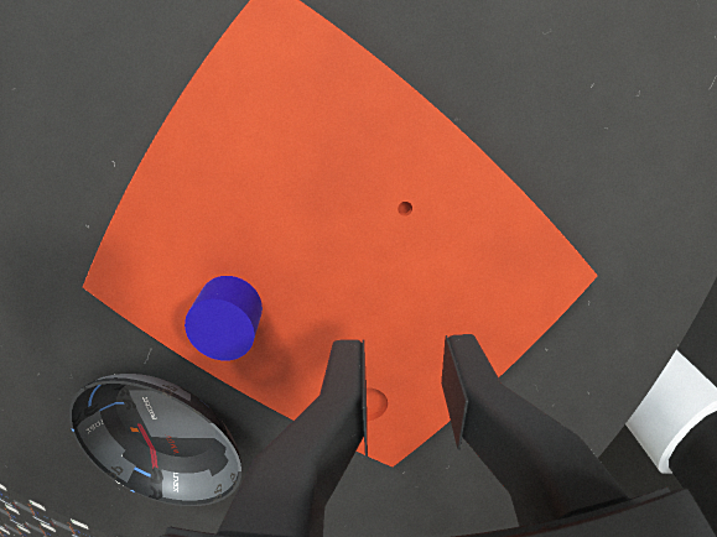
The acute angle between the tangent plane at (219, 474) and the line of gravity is 37°.
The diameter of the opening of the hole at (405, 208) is 0.6 centimeters.
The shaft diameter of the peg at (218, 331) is 2.9 centimeters.
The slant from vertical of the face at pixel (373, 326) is 90°.
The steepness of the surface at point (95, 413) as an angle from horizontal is 49°.
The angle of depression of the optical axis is 66°.
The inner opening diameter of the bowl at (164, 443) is 10.1 centimeters.
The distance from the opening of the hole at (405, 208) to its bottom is 0.4 centimeters.
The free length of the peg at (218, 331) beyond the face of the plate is 2.1 centimeters.
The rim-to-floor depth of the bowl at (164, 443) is 2.6 centimeters.
